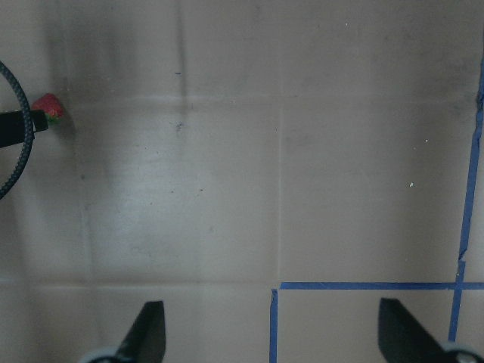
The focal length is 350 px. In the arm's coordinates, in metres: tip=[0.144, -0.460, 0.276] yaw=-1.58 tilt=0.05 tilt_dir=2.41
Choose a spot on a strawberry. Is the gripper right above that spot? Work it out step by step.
Strawberry: pixel (48, 102)
Going straight down, the gripper lands at: (262, 197)
Offset right in the picture ≈ -0.250 m
Offset up in the picture ≈ 0.122 m
Picture right, in the arm's axes = (cos(yaw), sin(yaw)) = (cos(-1.58), sin(-1.58)) = (-0.009, -1.000)
Picture up, in the arm's axes = (-sin(yaw), cos(yaw)) = (1.000, -0.009)
Move = offset right · picture right + offset up · picture up = -0.250 · (-0.009, -1.000) + 0.122 · (1.000, -0.009) = (0.124, 0.249) m
New position = tip + move = (0.144, -0.460) + (0.124, 0.249) = (0.268, -0.211) m
Length of the move = √(0.124² + 0.249²) = 0.278 m
Lined up (within 0.02 m)? 0.278 ≥ 0.02, so no
